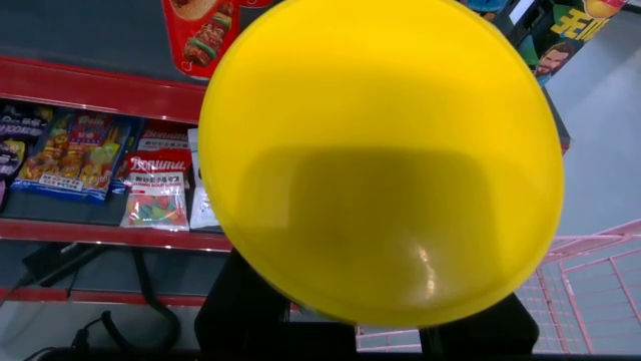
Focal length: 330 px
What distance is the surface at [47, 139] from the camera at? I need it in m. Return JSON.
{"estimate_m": 0.665}
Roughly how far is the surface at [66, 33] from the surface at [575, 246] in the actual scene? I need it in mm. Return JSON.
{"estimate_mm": 866}
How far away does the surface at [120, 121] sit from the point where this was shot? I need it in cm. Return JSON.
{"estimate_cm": 72.2}
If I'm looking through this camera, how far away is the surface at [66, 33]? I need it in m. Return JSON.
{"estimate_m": 0.328}
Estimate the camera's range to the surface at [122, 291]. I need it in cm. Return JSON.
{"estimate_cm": 94.7}
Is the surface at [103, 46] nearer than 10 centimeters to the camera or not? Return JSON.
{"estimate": false}
